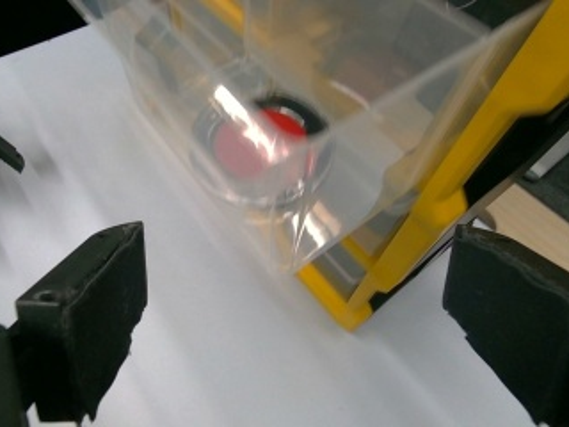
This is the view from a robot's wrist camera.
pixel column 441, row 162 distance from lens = 16.2 cm
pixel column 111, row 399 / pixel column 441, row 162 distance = 30.3 cm
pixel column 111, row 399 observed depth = 30.3 cm
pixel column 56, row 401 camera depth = 6.5 cm
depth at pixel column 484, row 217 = 44.6 cm
